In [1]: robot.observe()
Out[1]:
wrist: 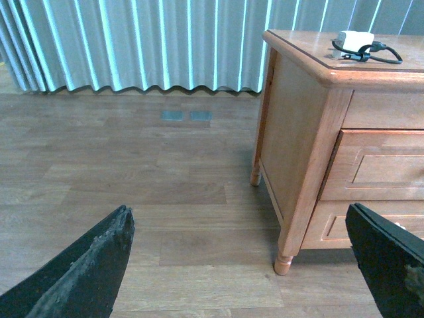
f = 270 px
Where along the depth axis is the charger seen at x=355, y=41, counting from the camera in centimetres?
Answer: 43.2
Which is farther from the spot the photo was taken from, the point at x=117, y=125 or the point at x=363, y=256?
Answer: point at x=117, y=125
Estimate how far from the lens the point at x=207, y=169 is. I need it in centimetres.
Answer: 108.8
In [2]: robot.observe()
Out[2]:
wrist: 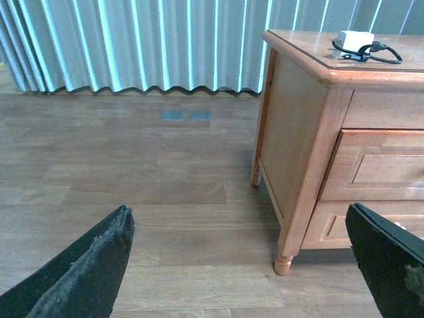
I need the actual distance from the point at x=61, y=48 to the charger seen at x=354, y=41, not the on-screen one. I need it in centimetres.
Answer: 178.9
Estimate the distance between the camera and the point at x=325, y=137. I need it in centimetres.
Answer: 43.5
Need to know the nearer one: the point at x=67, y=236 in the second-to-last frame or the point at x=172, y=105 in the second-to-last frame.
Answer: point at x=67, y=236 in the second-to-last frame
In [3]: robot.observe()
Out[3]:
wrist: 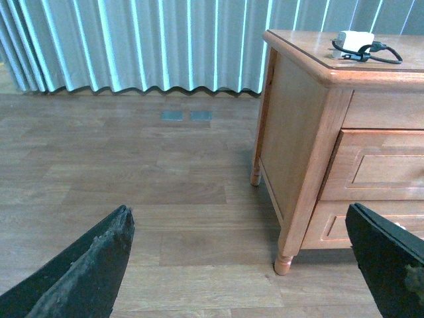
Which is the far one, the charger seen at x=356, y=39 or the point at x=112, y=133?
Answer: point at x=112, y=133
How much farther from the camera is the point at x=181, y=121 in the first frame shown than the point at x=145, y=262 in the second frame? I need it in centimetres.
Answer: 78.5
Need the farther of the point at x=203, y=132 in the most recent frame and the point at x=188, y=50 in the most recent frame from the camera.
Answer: point at x=188, y=50 in the most recent frame
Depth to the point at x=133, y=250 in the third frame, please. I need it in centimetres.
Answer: 74.2
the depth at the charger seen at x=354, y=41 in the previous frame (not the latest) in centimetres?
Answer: 43.0
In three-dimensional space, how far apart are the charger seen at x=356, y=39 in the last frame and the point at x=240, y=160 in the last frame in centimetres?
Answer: 76.0
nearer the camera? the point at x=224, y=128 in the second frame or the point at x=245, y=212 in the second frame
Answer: point at x=245, y=212 in the second frame
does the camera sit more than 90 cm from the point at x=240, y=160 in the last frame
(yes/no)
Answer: Yes
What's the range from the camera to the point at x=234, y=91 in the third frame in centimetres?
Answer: 195.2
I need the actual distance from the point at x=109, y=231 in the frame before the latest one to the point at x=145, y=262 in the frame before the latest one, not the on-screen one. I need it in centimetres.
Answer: 69.0
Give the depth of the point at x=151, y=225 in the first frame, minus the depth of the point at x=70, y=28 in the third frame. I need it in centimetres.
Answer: -77.8
